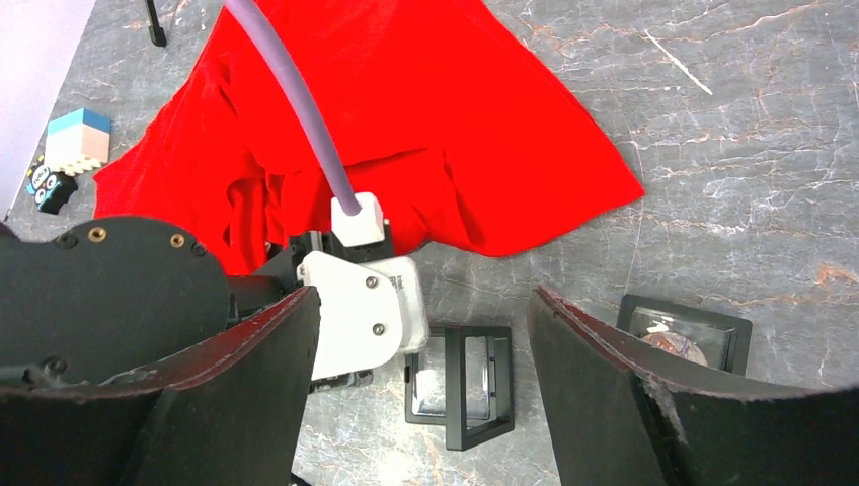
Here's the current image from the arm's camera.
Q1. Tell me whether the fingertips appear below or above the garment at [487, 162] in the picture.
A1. Below

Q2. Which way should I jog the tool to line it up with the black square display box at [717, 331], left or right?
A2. right

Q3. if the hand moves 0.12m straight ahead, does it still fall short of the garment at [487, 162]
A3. Yep

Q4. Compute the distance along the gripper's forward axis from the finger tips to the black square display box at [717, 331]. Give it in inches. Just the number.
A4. 1.8

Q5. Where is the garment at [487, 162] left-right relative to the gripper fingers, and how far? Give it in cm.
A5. 4.8 right

